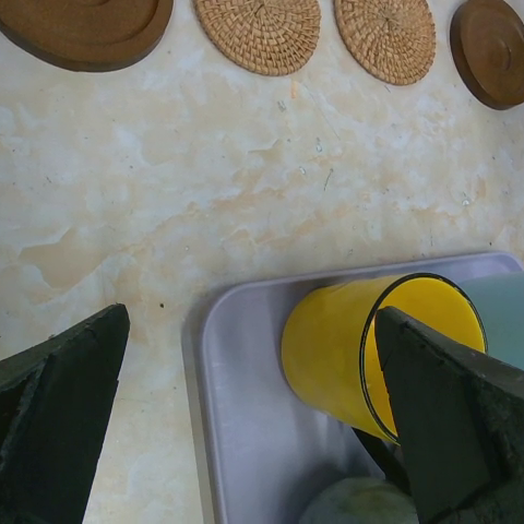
(1) how far is the yellow cup at (329, 346) off the gripper centerline, left or right? (Unit: m) Answer in a sentence.
Solution: That's 0.040m right.
(2) In this picture, how far from the camera is the dark coaster at (76, 35)? (Unit: m) Tell me briefly.
Solution: 0.233m.
(3) The dark coaster at (76, 35), left of the hand or right of it? Answer in a sentence.
Solution: I'd say left.
(4) How far away from the viewer does the yellow cup at (329, 346) sit? (Unit: m) Tell me briefly.
Solution: About 0.220m from the camera.
